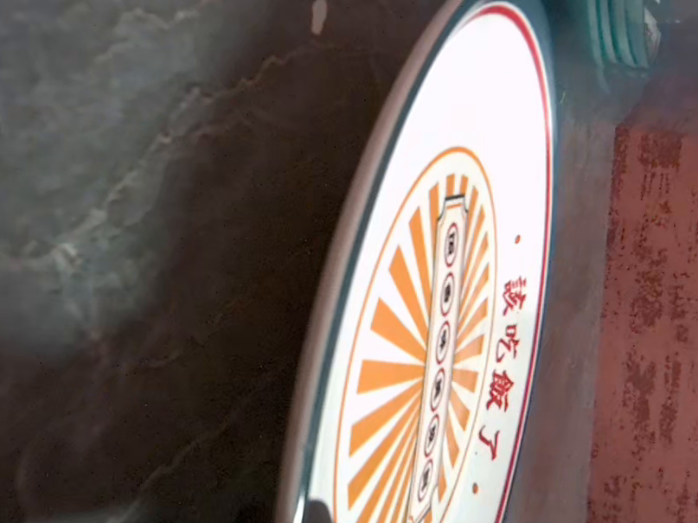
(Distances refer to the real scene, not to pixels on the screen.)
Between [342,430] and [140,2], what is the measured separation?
8.2 cm

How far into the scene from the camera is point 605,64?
0.237 meters

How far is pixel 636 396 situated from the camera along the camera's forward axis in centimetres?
61.0

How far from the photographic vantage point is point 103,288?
0.253ft

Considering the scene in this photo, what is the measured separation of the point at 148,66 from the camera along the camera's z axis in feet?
0.258

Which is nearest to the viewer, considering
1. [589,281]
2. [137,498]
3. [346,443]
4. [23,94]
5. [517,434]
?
[23,94]

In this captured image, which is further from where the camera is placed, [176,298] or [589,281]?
[589,281]

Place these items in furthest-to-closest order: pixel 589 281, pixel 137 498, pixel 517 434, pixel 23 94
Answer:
pixel 589 281 → pixel 517 434 → pixel 137 498 → pixel 23 94

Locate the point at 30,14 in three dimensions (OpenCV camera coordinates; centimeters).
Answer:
(-3.8, -2.7, 6.3)

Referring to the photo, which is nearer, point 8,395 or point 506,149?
point 8,395

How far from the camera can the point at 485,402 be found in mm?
208

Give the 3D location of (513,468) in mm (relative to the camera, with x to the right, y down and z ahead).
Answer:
(60, 72, 239)

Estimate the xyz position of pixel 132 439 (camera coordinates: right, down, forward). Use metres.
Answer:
(-0.032, 0.024, 0.086)

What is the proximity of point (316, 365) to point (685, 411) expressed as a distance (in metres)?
0.602

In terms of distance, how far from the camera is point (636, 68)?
22.8cm

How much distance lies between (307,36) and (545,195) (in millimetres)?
131

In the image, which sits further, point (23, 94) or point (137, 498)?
point (137, 498)

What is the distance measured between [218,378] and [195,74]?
4.8cm

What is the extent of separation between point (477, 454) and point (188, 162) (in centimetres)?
15.4

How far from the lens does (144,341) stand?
0.085 m

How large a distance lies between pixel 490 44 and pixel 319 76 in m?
0.053

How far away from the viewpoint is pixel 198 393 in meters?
0.097

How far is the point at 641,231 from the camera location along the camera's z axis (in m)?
0.582
